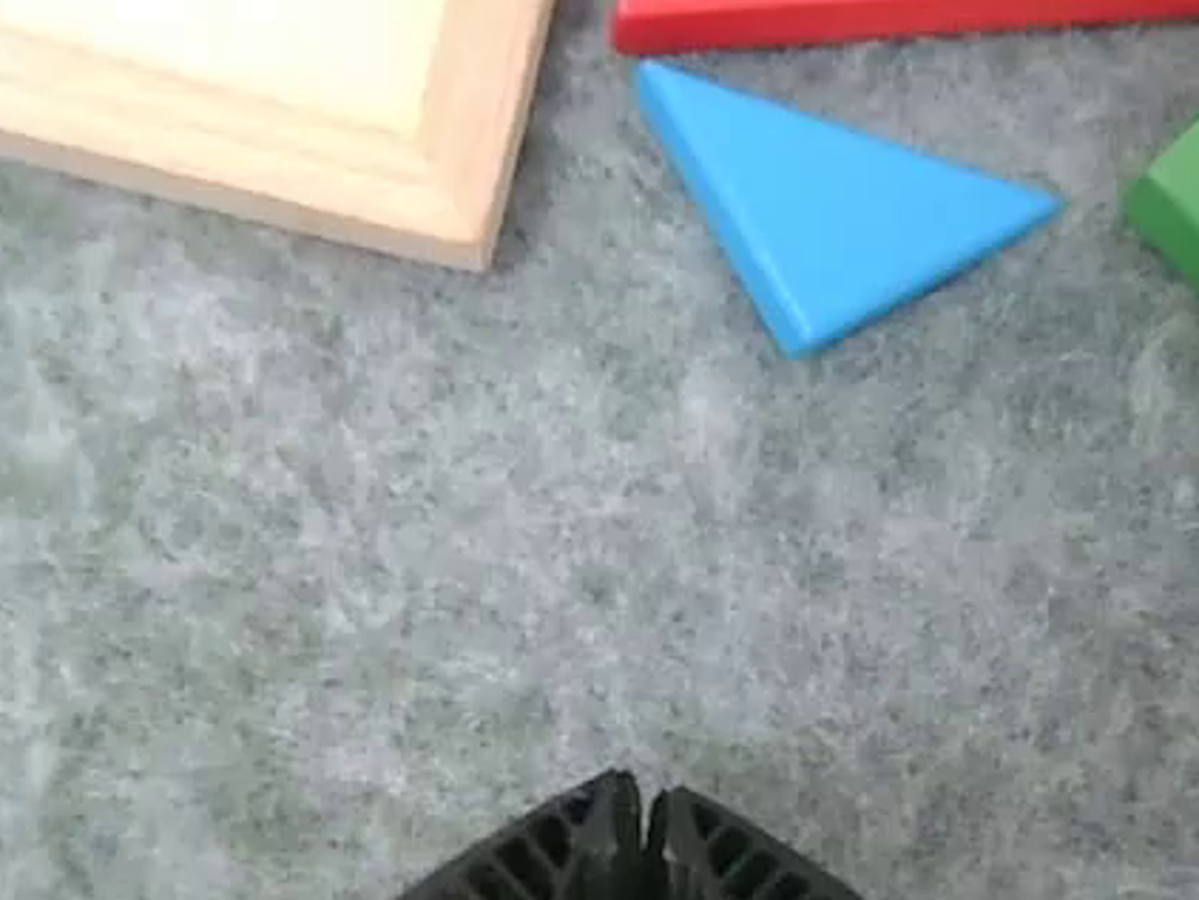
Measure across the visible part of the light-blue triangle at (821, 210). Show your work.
Physical size ≈ 2.4 cm
Edges: (777, 342), (849, 130)
Apparent size = √((849 - 777)² + (342 - 130)²) = 224 px
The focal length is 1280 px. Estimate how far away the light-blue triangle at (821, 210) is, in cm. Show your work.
Depth = focal length · physical size / apparent size = 1280 · 2.4 / 224 = 13.7 cm
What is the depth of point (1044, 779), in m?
0.144
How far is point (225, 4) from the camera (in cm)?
13.6
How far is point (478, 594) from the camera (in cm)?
13.7
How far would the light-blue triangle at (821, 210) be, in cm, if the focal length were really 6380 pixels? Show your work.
Depth = focal length · physical size / apparent size = 6380 · 2.4 / 224 = 68.4 cm
